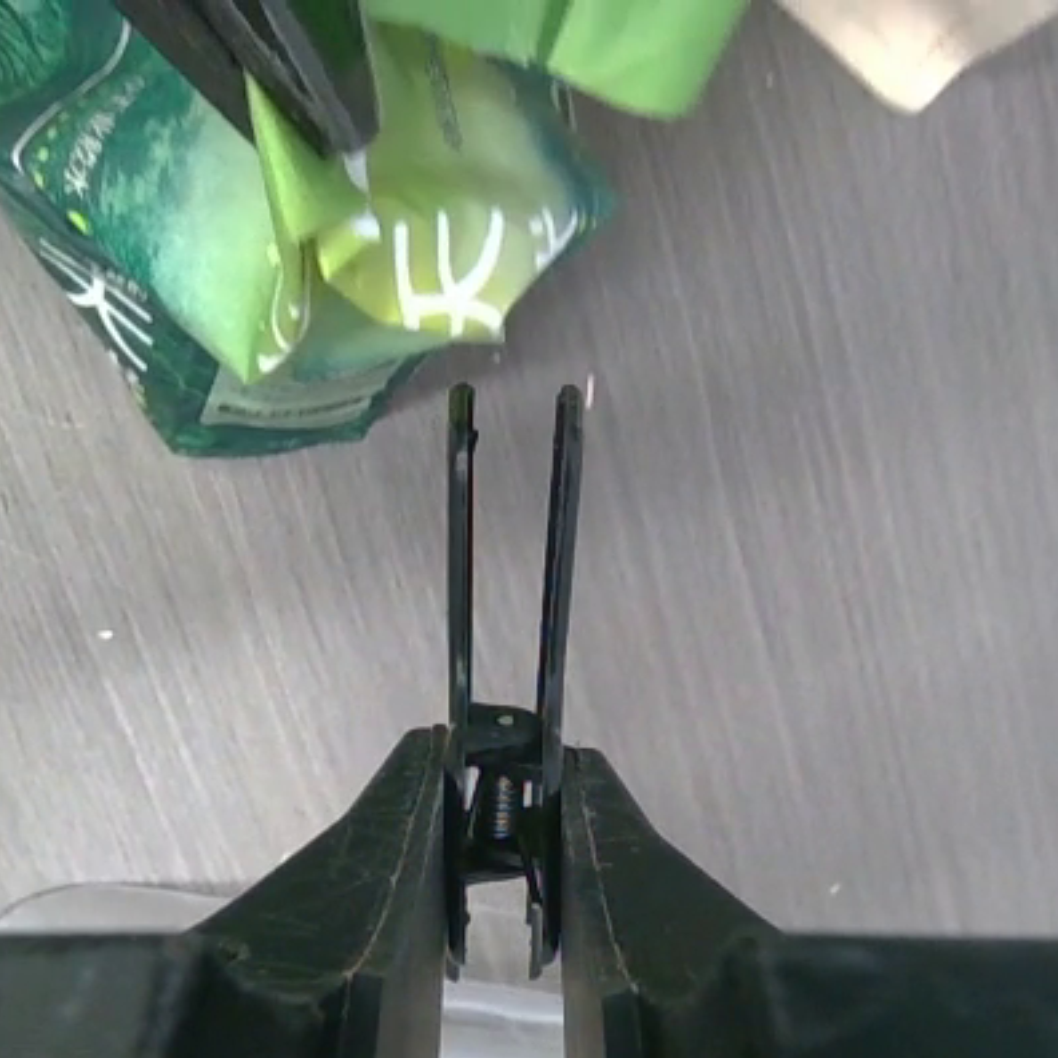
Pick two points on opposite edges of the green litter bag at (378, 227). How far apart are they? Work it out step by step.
Physical size ≈ 13.1 cm
Edge pixels: (17, 227), (594, 227)
Size in the image = 594 - 17 = 577 px
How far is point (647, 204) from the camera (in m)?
0.344
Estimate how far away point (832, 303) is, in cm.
36.3
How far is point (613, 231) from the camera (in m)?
0.343
